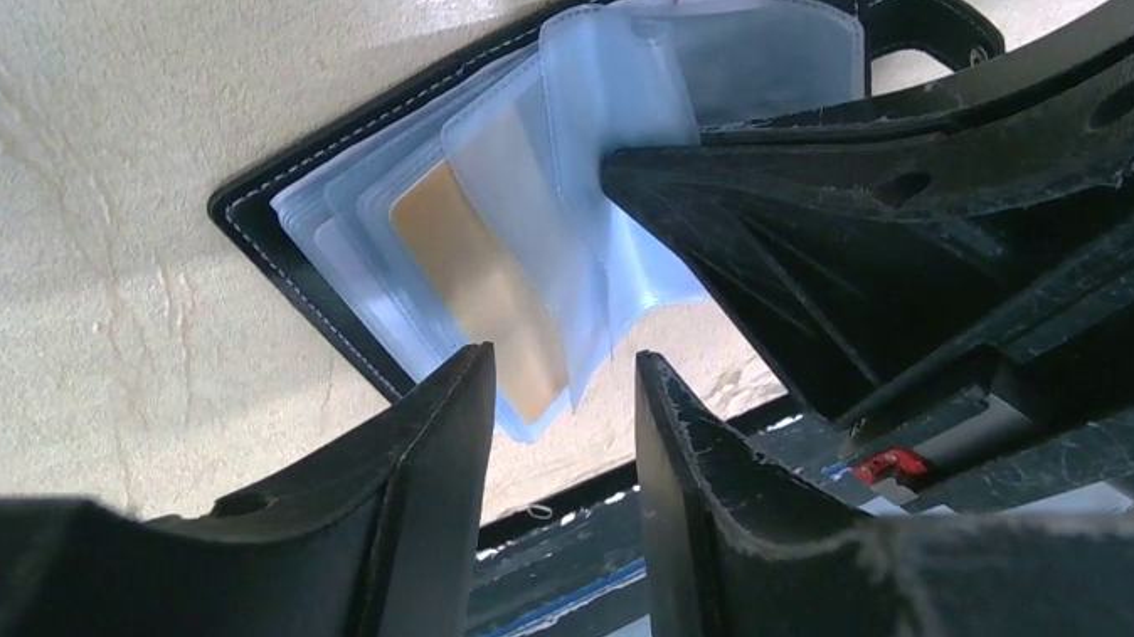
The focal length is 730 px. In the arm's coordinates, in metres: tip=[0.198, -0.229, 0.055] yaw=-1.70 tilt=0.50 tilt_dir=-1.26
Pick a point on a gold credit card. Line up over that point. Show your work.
Gold credit card: at (503, 316)
Spot straight below the gripper: (512, 281)
Offset right in the image ≈ -0.003 m
Offset up in the image ≈ -0.009 m
Image right, in the arm's axes = (cos(yaw), sin(yaw)) = (cos(-1.70), sin(-1.70)) = (-0.129, -0.992)
Image up, in the arm's axes = (-sin(yaw), cos(yaw)) = (0.992, -0.129)
Move = offset right × image right + offset up × image up = -0.003 × (-0.129, -0.992) + (-0.009) × (0.992, -0.129) = (-0.009, 0.004) m
Target = tip + move = (0.198, -0.229) + (-0.009, 0.004) = (0.189, -0.225) m
Distance to move = √((-0.009)² + 0.004²) = 0.010 m
Lined up before the move (within 0.02 m)? 0.010 < 0.02, so yes
